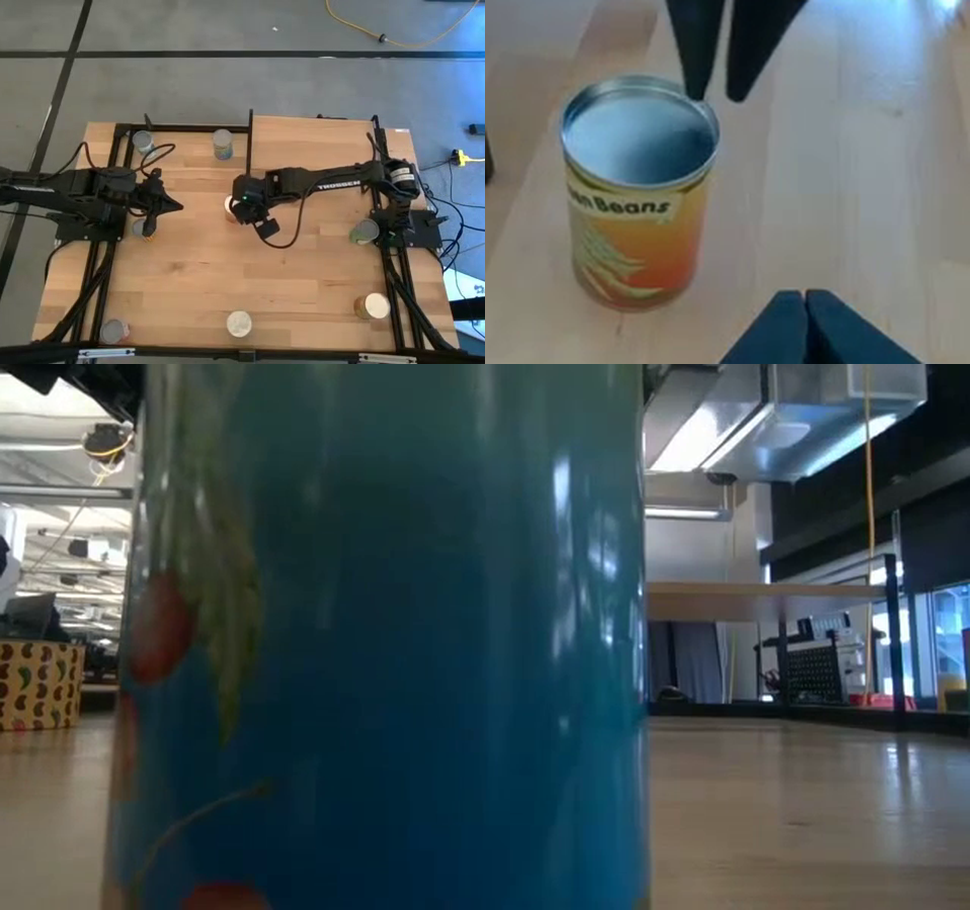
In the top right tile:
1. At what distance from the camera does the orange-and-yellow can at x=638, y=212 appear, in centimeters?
26.8
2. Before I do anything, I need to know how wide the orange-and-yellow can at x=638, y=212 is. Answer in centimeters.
6.0
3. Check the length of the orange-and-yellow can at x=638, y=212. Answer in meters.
0.112
